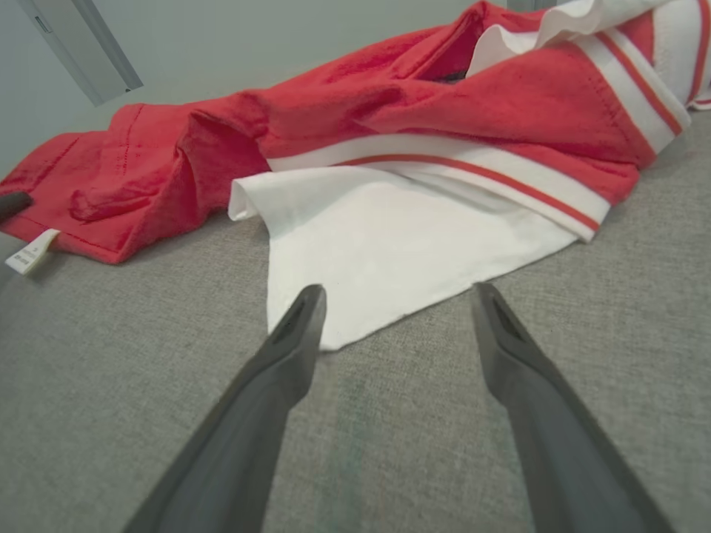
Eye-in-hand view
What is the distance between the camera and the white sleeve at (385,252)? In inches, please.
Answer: 6.1 inches
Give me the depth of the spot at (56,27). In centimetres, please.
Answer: 85.8 centimetres
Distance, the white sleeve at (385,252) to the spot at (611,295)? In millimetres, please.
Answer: 86 millimetres
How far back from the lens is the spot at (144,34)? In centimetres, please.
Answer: 89.1 centimetres
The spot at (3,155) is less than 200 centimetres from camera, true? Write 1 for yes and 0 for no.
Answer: 1
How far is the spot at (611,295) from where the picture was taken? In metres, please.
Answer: 0.119 metres
